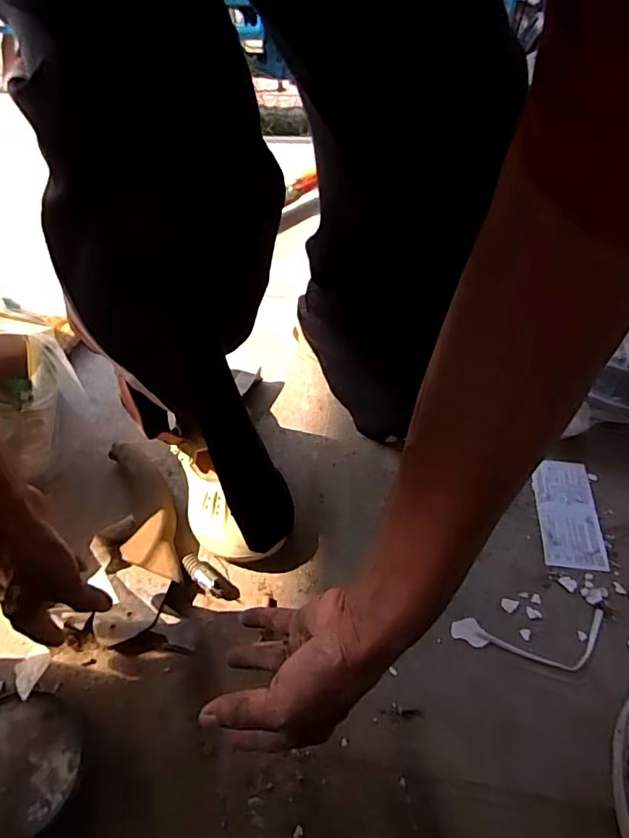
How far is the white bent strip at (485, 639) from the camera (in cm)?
46.0
